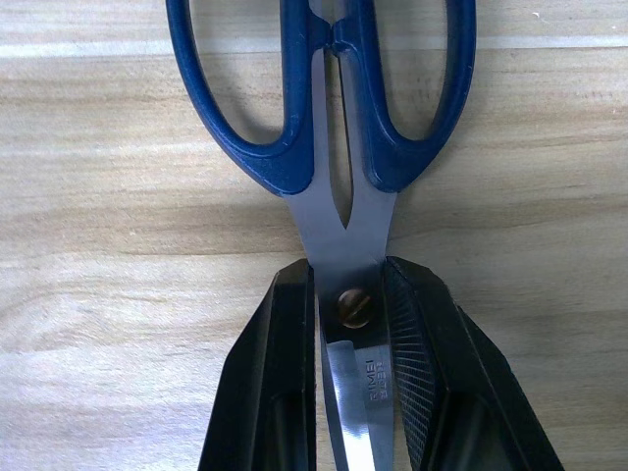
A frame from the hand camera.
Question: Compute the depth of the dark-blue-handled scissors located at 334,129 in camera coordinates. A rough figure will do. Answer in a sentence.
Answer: In camera coordinates, the dark-blue-handled scissors located at 334,129 has a depth of 10 centimeters.

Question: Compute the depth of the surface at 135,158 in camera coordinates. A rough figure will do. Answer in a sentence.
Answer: In camera coordinates, the surface at 135,158 has a depth of 11 centimeters.

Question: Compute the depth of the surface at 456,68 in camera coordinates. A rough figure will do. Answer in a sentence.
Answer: In camera coordinates, the surface at 456,68 has a depth of 11 centimeters.

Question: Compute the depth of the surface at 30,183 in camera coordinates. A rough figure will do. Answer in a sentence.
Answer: In camera coordinates, the surface at 30,183 has a depth of 11 centimeters.

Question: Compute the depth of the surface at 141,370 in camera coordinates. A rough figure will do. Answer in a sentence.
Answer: In camera coordinates, the surface at 141,370 has a depth of 11 centimeters.

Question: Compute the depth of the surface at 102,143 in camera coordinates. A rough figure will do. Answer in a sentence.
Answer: In camera coordinates, the surface at 102,143 has a depth of 11 centimeters.

